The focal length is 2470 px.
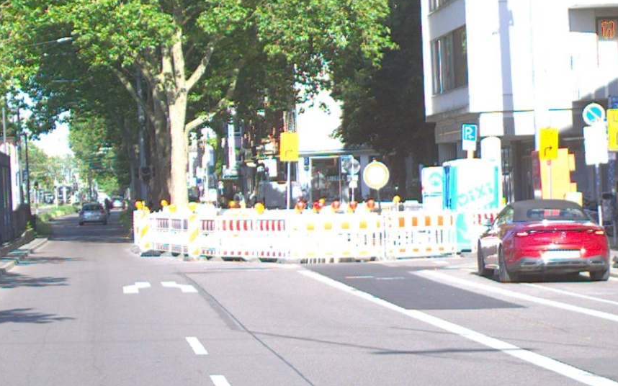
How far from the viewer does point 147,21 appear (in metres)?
79.9

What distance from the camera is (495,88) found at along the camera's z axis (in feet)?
241

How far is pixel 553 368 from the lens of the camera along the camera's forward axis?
74.0ft

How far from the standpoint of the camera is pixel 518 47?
241 ft

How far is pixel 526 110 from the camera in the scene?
241 feet

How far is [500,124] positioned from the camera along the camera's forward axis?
73.9m

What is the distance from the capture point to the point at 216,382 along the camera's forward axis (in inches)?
824

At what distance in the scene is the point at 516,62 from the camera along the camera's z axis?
7350cm

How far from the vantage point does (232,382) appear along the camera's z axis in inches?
826
